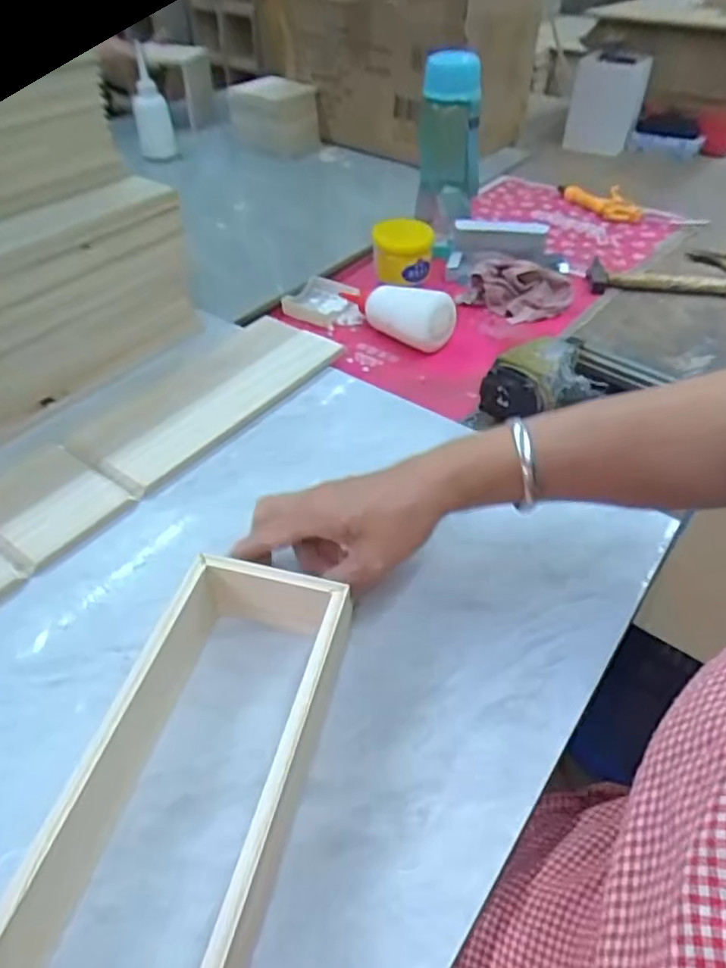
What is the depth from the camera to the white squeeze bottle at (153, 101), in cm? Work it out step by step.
Edges: (136, 39), (163, 161)
Actual size across the view ≈ 22.1 cm
Size in pixels = √((163 − 136)² + (161 − 39)²) = 125 px
Focal length ≈ 610 px
Distance = focal length × actual size ÷ size in pixels = 610 × 22.1 ÷ 125 = 107.8 cm
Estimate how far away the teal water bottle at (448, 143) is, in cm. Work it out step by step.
Edges: (453, 48), (446, 235)
Actual size across the view ≈ 24.4 cm
Size in pixels = √((453 − 446)² + (235 − 48)²) = 187 px
Distance = focal length × actual size ÷ size in pixels = 610 × 24.4 ÷ 187 = 79.6 cm
